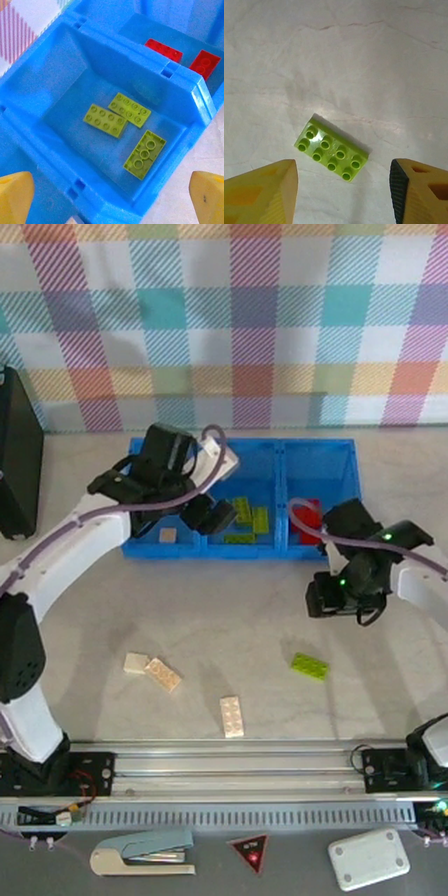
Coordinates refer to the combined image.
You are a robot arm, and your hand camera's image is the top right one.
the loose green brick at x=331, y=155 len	0.062 m
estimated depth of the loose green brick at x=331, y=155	0.213 m
